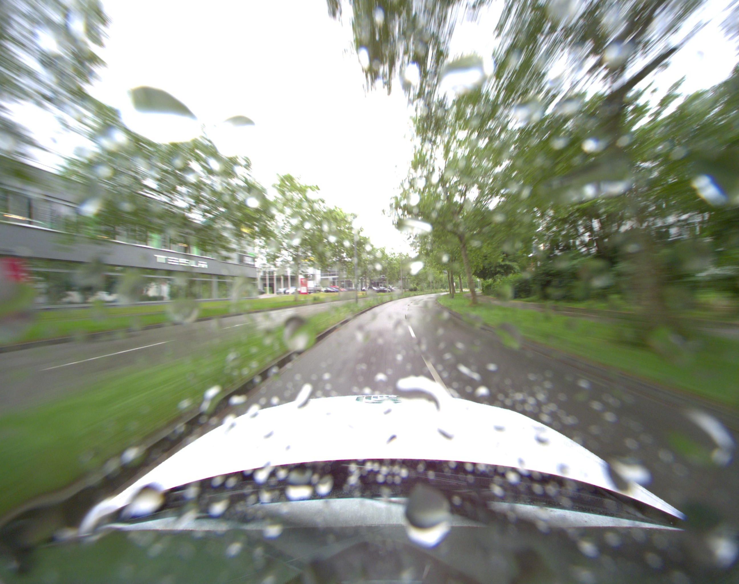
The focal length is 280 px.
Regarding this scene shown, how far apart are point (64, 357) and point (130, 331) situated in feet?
15.1

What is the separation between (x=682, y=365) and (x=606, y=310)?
211 cm

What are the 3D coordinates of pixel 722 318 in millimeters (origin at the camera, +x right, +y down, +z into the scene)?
(12536, 1003, 9953)

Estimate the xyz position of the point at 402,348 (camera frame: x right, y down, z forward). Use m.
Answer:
(0.77, 1.56, 7.59)

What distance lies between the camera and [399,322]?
13772 mm

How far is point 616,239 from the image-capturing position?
24.9 metres

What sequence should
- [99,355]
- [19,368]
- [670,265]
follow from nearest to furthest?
[19,368], [99,355], [670,265]

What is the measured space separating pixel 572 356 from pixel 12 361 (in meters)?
12.6

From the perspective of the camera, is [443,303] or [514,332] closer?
[514,332]

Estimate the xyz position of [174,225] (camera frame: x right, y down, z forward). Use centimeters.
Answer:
(-1029, -330, 1423)

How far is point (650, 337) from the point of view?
19.5 feet

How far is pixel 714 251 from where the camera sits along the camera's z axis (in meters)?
25.7

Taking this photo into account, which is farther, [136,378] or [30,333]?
[30,333]

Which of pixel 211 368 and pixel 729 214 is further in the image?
pixel 729 214

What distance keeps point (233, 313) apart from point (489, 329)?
1532 cm

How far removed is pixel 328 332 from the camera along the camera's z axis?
999cm

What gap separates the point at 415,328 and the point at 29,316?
19.7 metres

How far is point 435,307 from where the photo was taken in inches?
1022

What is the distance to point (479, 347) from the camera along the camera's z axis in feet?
24.9

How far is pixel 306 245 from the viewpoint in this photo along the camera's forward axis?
112ft

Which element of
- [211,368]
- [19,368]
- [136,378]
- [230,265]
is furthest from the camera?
[230,265]

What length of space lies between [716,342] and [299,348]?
9433 millimetres

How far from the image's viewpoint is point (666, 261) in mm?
12189
